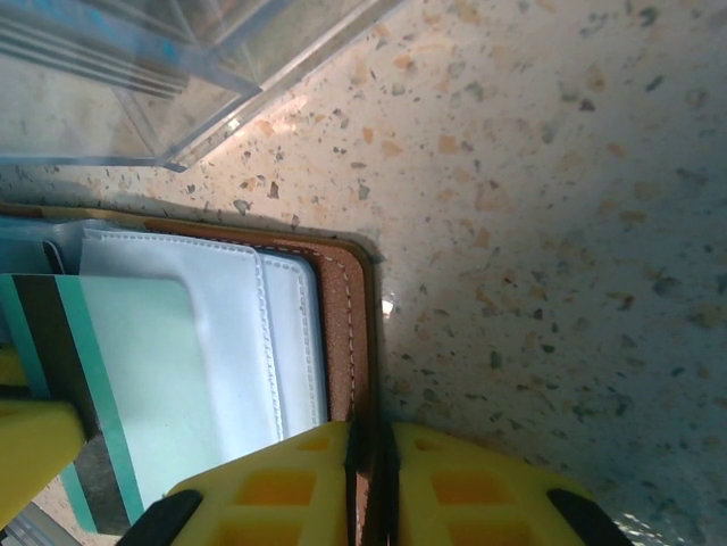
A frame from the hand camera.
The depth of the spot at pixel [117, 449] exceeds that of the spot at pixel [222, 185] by 0.031 metres.
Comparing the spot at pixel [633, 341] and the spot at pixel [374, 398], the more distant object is the spot at pixel [374, 398].
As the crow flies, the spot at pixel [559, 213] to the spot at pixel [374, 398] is 0.049 metres.
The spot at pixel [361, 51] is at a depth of 0.067 metres.
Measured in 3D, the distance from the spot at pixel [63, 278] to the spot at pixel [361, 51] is 0.088 metres.
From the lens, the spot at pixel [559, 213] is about 0.061 metres away.
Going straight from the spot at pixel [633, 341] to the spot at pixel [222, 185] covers 0.078 metres.
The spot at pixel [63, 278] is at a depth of 0.105 metres.
